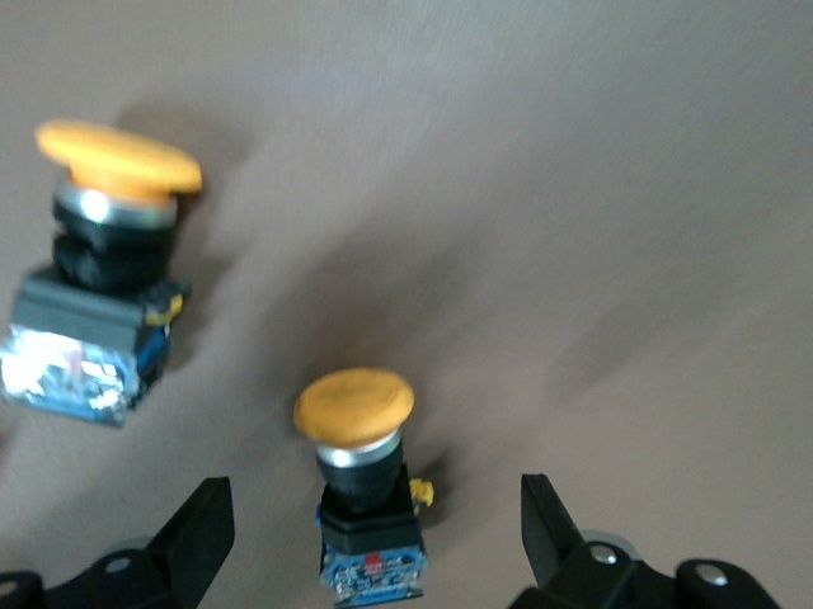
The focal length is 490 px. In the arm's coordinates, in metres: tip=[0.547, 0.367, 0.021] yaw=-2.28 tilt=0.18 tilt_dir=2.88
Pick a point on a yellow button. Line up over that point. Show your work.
Yellow button: at (358, 476)
Where the gripper would land: (377, 485)
Error right in the picture: about -0.006 m
Error up in the picture: about 0.007 m
Picture right, in the arm's axes = (cos(yaw), sin(yaw)) = (cos(-2.28), sin(-2.28)) = (-0.651, -0.759)
Picture up, in the arm's axes = (-sin(yaw), cos(yaw)) = (0.759, -0.651)
Move = error right * picture right + error up * picture up = -0.006 * (-0.651, -0.759) + 0.007 * (0.759, -0.651) = (0.009, 0.000) m
Goal = tip + move = (0.547, 0.367) + (0.009, 0.000) = (0.556, 0.367) m
Distance to move = sqrt(0.009^2 + 0.000^2) = 0.009 m
Lined up to begin with (within 0.02 m)? 0.009 < 0.02, so yes
